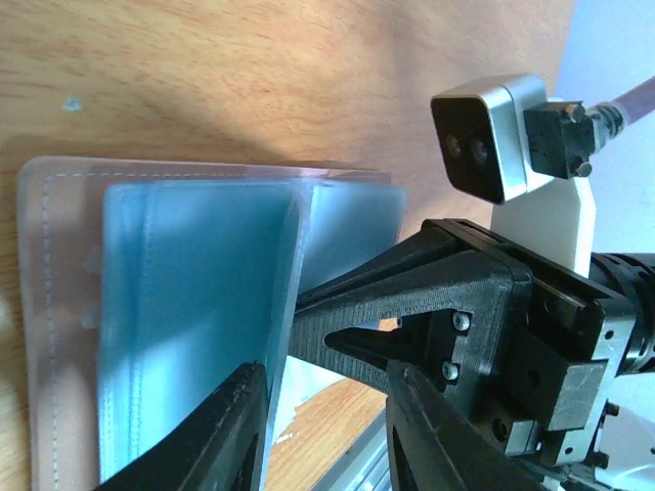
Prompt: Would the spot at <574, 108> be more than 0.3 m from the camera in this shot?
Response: No

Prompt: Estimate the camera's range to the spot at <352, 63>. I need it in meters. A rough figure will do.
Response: 0.16 m

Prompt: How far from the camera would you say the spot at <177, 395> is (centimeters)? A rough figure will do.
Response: 12 cm

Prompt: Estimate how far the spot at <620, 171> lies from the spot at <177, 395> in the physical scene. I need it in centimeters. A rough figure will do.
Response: 67 cm

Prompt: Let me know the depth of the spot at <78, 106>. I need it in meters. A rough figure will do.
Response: 0.08 m

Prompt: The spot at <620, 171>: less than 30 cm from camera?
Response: No

